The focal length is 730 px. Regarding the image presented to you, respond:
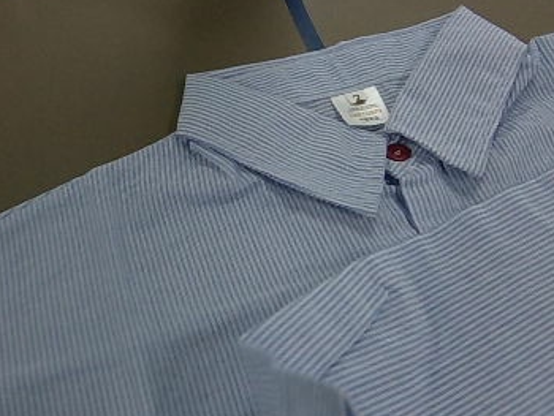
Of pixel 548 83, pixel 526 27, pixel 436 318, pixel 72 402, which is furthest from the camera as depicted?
pixel 526 27

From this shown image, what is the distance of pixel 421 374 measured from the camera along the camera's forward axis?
30.3cm

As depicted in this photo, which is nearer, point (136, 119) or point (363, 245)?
point (363, 245)

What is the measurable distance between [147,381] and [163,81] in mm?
169

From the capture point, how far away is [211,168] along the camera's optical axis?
35.8 centimetres

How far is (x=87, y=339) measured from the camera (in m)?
0.309

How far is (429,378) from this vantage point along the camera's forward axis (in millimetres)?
302

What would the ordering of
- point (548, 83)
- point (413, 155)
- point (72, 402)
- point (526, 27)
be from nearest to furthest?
point (72, 402) → point (413, 155) → point (548, 83) → point (526, 27)

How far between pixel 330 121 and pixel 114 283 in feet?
0.453

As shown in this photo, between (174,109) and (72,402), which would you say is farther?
(174,109)

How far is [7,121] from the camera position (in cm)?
37.6

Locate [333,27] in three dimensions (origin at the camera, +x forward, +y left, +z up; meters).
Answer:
(0.420, -0.033, 0.104)

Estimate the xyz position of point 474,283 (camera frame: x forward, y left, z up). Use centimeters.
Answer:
(32.9, -8.6, -3.3)

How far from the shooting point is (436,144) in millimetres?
363

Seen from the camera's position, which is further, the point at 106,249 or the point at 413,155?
the point at 413,155

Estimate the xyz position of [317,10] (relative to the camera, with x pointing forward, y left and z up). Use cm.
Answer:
(42.8, -2.4, 11.7)

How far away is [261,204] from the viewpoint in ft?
1.148

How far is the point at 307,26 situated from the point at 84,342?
22.0cm

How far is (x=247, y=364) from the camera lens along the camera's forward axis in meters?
0.303

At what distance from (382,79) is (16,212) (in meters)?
0.201

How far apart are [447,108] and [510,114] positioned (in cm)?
3.6

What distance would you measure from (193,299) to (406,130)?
0.443ft

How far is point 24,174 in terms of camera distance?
1.170ft
